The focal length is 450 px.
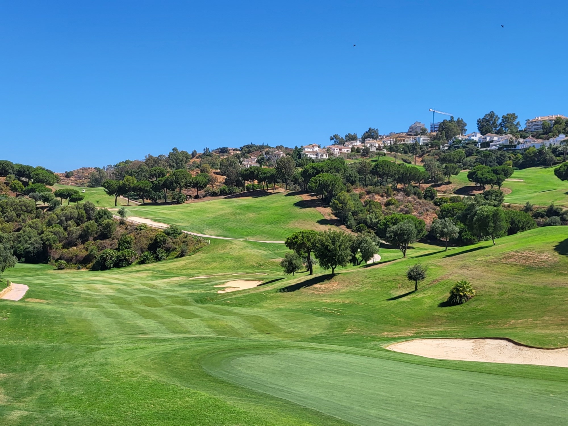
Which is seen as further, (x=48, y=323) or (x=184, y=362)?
(x=48, y=323)

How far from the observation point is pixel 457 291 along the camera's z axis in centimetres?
4422

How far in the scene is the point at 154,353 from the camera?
26.7m

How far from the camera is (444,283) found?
163 ft

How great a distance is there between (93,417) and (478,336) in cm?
2845

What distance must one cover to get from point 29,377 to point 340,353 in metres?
17.5

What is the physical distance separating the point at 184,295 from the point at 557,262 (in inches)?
1788

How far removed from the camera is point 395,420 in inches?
626

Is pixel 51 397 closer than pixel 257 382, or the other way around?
pixel 51 397

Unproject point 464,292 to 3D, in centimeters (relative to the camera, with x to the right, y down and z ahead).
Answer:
(1739, 769, 4388)

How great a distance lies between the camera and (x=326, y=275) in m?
65.5

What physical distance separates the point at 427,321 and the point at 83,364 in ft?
98.4

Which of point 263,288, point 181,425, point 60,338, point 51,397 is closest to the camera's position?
point 181,425

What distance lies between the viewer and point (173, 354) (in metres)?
26.8

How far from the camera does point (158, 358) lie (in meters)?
25.2

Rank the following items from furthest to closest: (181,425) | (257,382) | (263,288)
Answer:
1. (263,288)
2. (257,382)
3. (181,425)

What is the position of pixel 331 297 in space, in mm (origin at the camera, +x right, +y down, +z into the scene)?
(5756, 10128, 54688)

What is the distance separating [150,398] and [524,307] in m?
34.7

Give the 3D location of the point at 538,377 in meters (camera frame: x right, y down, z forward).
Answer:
(12.40, 8.03, 22.14)

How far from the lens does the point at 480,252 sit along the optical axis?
199 feet

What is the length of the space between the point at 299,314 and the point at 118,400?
31555 mm

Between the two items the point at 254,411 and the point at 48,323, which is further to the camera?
the point at 48,323

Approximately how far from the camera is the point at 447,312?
42.7m
